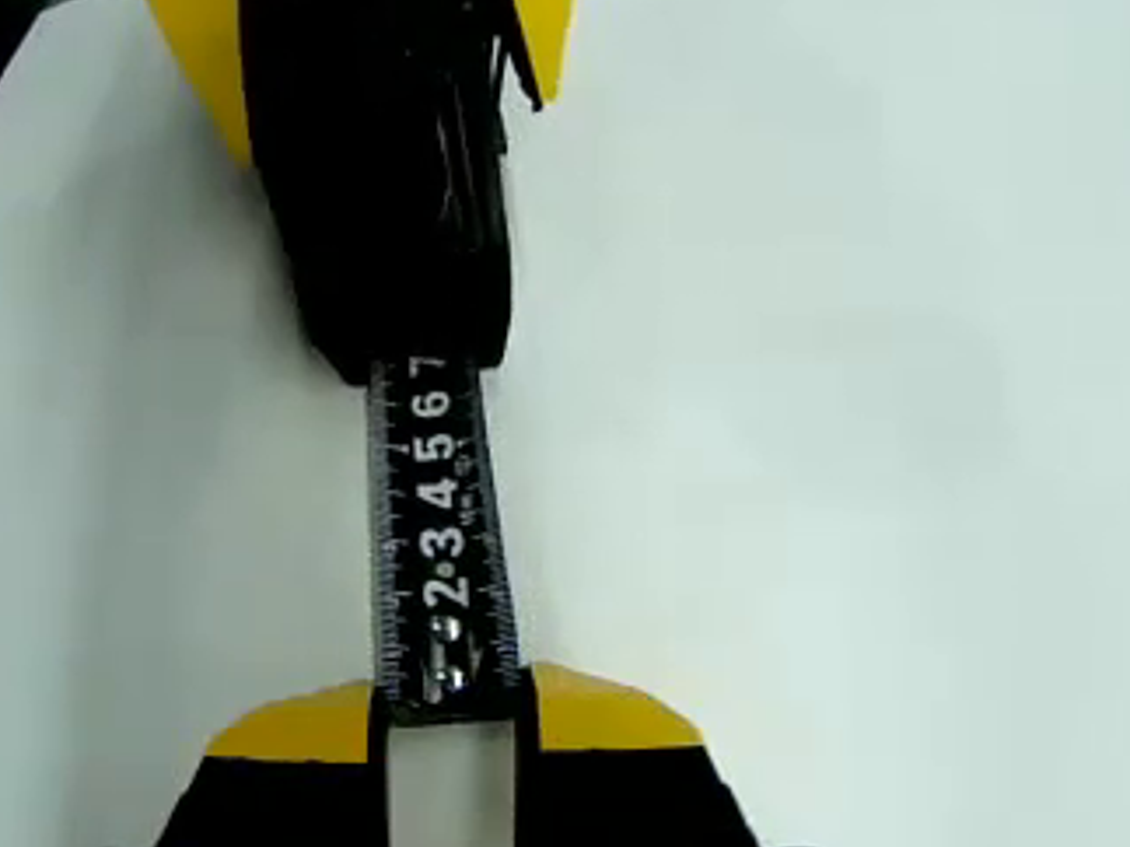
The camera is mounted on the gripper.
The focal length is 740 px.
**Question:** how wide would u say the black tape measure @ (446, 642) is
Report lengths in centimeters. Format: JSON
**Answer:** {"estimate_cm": 2}

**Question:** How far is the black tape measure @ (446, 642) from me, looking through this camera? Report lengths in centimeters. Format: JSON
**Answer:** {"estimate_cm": 12}

